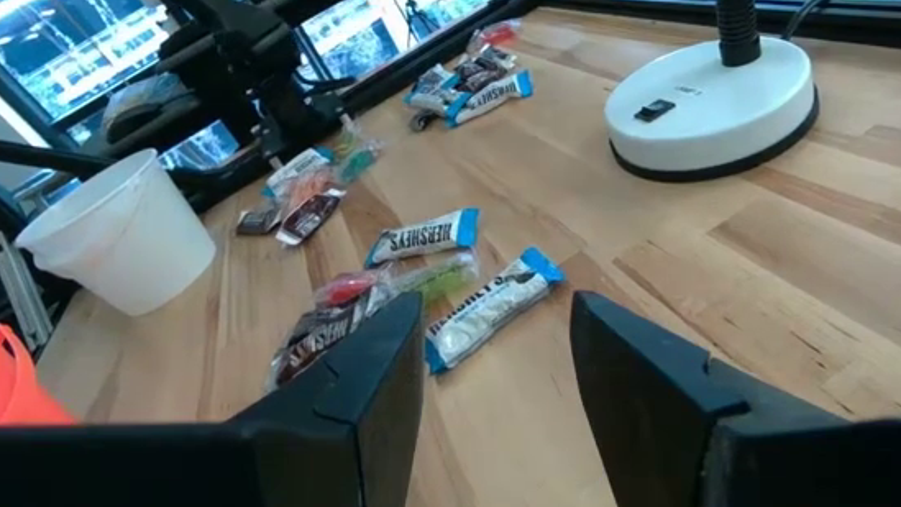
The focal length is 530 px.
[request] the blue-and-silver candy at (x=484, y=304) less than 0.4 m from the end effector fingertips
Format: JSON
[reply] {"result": true}
